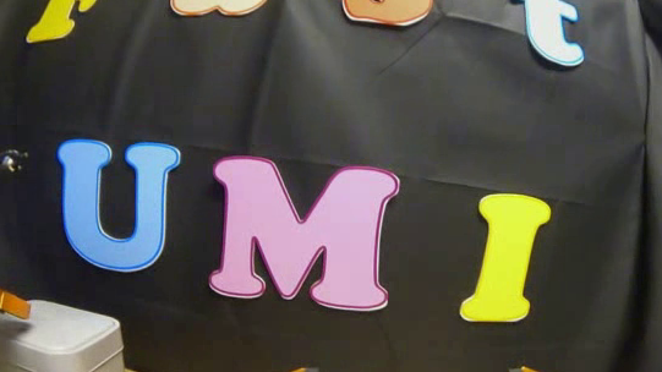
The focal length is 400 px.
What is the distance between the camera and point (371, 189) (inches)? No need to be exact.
29in

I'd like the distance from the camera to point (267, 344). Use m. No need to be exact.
0.78m

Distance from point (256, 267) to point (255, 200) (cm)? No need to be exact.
15cm

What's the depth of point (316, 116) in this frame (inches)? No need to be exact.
29in

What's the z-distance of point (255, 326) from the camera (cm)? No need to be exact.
78cm

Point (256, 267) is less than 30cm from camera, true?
no

